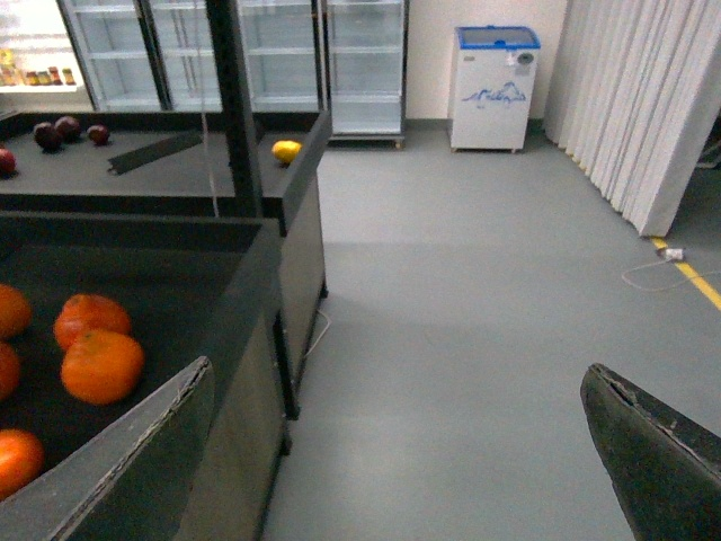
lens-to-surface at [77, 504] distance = 6.0 centimetres
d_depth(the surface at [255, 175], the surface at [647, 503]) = 82.0 centimetres
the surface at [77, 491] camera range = 6.2 centimetres
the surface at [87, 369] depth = 57.4 centimetres
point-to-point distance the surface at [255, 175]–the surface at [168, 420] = 87.2 centimetres
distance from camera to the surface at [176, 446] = 8.2 centimetres
